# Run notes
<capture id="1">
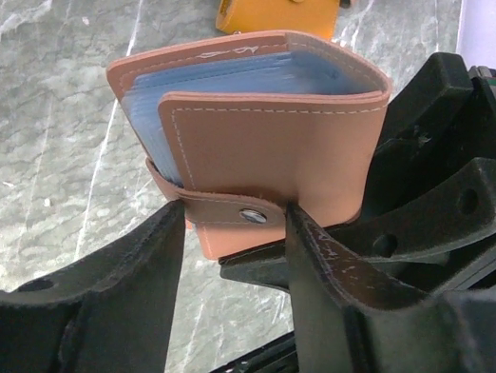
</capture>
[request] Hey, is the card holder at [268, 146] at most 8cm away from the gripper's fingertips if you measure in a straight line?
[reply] Yes.
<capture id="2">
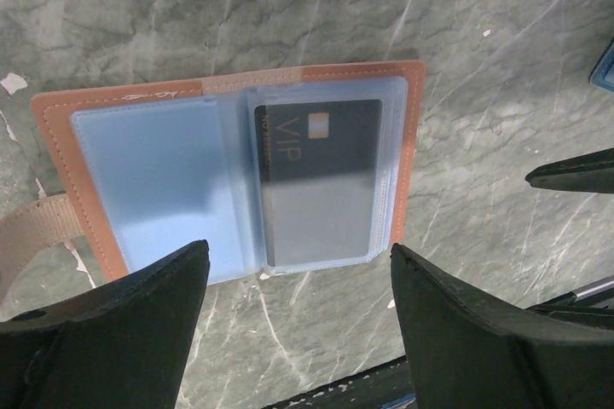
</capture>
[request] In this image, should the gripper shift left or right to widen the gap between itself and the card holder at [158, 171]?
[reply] right
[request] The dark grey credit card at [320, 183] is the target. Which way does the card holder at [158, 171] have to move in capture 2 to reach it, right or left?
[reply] right
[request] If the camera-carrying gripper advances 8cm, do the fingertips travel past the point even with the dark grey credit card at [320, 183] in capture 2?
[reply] Yes.
